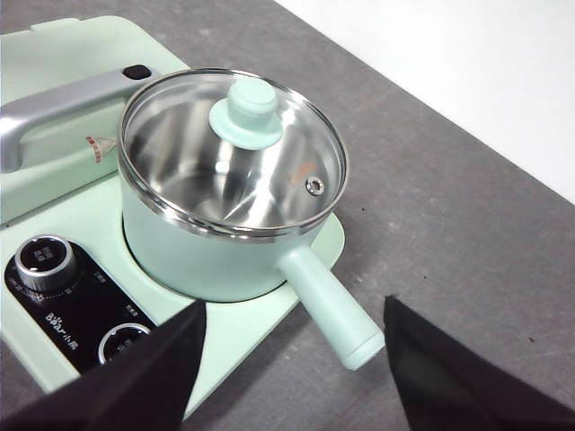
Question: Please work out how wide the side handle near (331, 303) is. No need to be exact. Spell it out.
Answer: Three centimetres.

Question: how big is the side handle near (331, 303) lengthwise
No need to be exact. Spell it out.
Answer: Eight centimetres.

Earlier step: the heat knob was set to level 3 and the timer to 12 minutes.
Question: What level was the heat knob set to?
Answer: The heat knob was set to level 3.

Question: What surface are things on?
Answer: They are on a dark grey surface.

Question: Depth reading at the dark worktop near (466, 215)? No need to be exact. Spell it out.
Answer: Fifty-three centimetres.

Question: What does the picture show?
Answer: A mint-green pot with a glass lid sits on a matching appliance with control knobs, on a dark grey surface, with dark gripper fingers at the bottom edge.

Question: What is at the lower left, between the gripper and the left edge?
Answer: It is a black control panel with round knobs.

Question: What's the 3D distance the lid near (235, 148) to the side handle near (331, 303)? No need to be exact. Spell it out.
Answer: Twelve centimetres.

